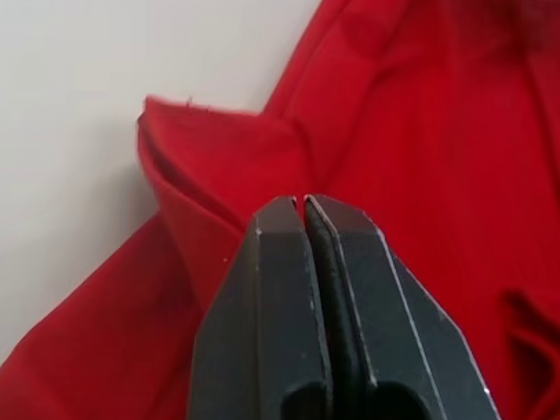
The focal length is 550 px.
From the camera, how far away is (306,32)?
241mm

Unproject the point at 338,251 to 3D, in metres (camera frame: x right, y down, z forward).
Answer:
(0.007, 0.005, 0.071)

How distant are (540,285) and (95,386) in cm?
14.2

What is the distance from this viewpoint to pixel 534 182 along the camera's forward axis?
0.23 meters

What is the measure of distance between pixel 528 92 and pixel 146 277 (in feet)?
0.72

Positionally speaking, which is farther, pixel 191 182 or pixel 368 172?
pixel 368 172

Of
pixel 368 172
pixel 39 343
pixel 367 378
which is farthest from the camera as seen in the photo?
pixel 368 172

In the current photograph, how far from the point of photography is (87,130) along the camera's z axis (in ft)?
0.54

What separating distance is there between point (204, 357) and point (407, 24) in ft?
0.79

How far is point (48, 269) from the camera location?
135mm

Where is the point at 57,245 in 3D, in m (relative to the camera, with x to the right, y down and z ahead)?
(-0.059, 0.009, 0.140)

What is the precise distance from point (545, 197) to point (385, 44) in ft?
0.31

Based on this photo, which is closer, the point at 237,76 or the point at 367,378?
the point at 367,378

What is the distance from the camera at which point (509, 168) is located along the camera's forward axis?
233 mm

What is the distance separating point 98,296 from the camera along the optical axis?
0.428 ft

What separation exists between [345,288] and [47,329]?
0.282ft

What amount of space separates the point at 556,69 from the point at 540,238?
12.5 cm

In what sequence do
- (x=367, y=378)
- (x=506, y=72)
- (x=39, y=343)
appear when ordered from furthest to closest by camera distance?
(x=506, y=72) > (x=39, y=343) > (x=367, y=378)

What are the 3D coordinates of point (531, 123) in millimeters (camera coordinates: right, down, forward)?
(116, -40, 256)

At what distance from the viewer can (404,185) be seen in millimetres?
206

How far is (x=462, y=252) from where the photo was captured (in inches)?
7.34

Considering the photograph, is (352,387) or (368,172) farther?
(368,172)

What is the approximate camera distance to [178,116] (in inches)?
5.86
